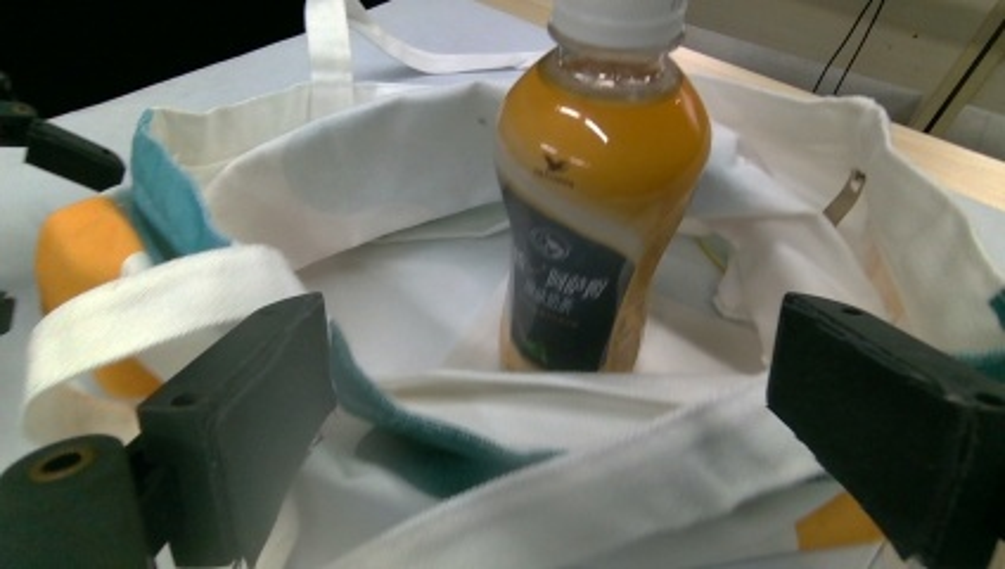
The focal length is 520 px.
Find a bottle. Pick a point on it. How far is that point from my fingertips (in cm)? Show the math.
Where the fingertips would meet: pixel (542, 314), depth ≈ 11.2 cm
Bottle: pixel (605, 131), depth ≈ 12.0 cm
Forward = object depth - fingertip depth = 12.0 - 11.2 = 0.8 cm
Right of the fingertips ≈ 1.5 cm
Down from the fingertips ≈ -4.2 cm
Distance = √(forward² + right² + down²) = √(0.8² + 1.5² + (-4.2)²) = 4.5 cm
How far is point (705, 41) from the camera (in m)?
1.649
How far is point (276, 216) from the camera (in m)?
0.227
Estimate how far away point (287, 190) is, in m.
0.225
